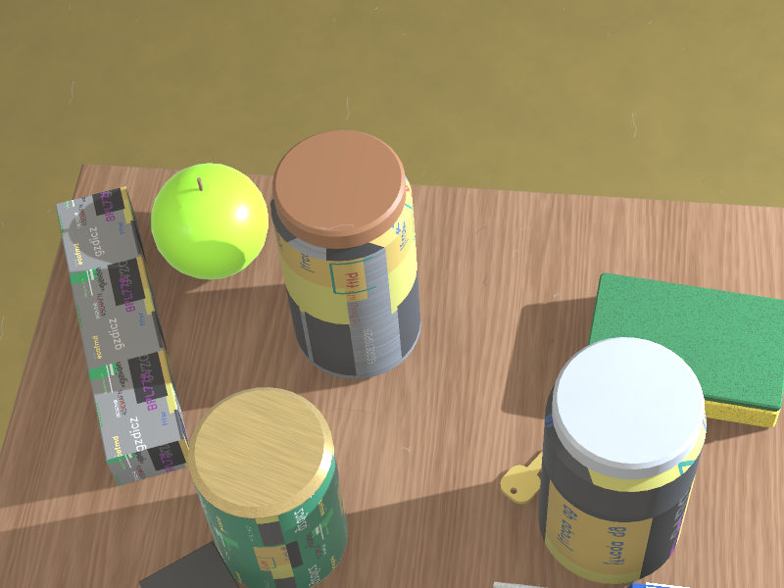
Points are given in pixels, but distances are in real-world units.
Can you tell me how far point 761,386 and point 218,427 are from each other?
1.029 ft

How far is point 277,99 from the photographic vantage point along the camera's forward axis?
2051 millimetres

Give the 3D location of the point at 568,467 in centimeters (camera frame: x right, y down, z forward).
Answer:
(8.6, 8.5, 74.3)

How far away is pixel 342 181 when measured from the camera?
0.808 metres

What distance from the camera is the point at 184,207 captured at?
91.3 centimetres

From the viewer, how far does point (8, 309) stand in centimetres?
188.9

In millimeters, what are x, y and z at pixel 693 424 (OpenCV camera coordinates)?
(144, 63, 730)

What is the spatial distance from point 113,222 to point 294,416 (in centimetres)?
23.3

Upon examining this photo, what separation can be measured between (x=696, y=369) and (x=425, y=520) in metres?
0.178

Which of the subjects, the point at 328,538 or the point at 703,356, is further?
the point at 703,356

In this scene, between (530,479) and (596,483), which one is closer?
(596,483)

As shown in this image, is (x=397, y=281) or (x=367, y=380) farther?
(x=367, y=380)

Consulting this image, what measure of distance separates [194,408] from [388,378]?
0.385 feet

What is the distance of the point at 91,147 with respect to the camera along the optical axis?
2.022 metres

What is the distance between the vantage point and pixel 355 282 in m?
0.823

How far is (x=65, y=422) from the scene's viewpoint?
911 millimetres

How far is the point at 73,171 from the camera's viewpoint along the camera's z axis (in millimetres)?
2001
